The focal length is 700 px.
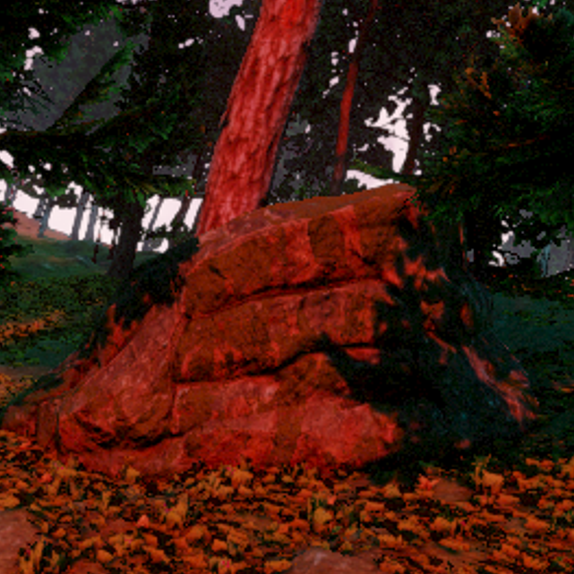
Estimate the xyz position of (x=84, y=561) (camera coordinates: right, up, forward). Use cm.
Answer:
(-274, -376, 881)

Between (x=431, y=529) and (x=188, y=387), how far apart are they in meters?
5.64

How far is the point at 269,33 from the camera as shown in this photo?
1653cm

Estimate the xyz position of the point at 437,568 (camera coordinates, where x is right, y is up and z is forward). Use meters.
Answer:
(1.66, -3.26, 8.23)

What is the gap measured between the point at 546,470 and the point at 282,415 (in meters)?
4.29

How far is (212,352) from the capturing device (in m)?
13.1

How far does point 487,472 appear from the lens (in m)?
11.6

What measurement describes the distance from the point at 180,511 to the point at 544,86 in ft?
23.3

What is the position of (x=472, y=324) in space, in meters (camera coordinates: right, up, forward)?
(3.46, -0.85, 14.83)

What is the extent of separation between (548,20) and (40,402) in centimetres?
1438

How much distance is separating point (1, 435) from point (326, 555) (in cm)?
974

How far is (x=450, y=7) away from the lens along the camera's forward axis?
42159mm

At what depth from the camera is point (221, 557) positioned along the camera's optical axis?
30.0 feet

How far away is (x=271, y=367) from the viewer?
12.9m

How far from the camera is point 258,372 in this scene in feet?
42.8

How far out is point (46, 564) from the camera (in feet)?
28.3

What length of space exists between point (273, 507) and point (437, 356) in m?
4.59

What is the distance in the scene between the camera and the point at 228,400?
12973 millimetres
